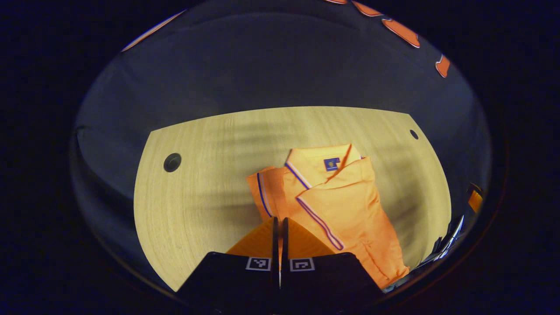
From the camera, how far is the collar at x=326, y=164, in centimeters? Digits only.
27.4
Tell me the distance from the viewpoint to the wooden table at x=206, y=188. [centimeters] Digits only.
24.7
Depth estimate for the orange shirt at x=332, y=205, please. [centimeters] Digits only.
22.4
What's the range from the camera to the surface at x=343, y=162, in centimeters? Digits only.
27.8
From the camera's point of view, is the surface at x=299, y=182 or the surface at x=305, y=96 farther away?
surface at x=305, y=96
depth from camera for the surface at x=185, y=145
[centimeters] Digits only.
29.9
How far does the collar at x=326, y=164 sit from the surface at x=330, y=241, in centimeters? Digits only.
16.9
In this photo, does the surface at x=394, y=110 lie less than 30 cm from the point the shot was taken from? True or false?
false
